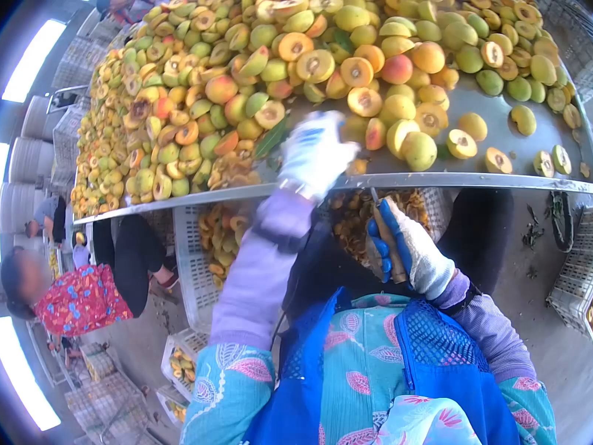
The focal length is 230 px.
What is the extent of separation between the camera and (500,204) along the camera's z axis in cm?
29.0

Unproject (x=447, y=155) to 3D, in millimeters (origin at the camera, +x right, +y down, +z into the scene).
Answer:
(265, -122, 327)

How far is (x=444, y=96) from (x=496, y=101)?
14.3 centimetres

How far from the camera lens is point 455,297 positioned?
0.742 feet

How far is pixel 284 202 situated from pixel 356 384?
216 mm

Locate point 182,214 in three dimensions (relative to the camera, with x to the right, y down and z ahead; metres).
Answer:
(-0.414, -0.030, 0.752)

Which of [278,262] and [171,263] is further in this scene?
[171,263]

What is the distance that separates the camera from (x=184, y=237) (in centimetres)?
75.4

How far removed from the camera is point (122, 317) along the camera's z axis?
757 mm

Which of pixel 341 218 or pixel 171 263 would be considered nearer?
pixel 341 218

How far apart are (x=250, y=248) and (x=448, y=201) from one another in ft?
1.417

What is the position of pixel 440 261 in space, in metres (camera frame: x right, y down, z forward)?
(0.177, 0.048, 0.238)

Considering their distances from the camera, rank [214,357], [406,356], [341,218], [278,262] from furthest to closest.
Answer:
[341,218] > [278,262] > [214,357] > [406,356]

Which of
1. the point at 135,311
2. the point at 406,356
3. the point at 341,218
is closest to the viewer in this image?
the point at 406,356

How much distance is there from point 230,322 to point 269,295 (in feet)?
0.205

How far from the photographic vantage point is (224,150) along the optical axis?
45.8 centimetres

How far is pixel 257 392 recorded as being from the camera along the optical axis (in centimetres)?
19.1

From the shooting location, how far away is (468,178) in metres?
0.274

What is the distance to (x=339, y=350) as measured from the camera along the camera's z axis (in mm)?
219

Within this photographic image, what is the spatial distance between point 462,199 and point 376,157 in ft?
0.695

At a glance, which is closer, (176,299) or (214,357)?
(214,357)

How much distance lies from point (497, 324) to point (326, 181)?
0.319m

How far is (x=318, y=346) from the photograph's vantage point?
7.48 inches
